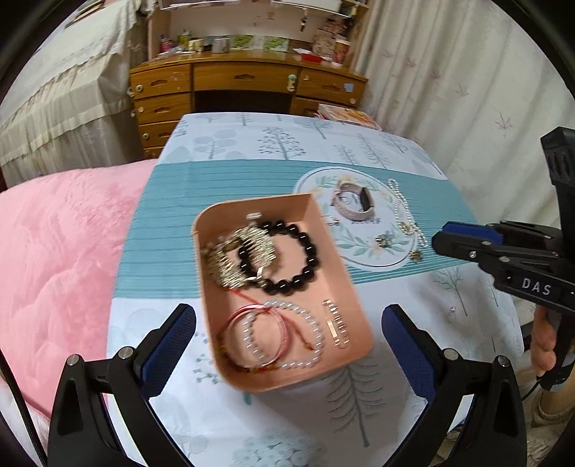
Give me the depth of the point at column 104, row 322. It's about 26.5 centimetres away.
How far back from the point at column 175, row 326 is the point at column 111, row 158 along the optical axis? I'd say 78.9 centimetres.
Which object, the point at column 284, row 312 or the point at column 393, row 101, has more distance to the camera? The point at column 393, row 101 lies farther out.
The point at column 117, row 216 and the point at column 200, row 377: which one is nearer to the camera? The point at column 200, row 377 is closer.
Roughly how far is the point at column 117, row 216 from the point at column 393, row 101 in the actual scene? Best guess: 110.6 centimetres.
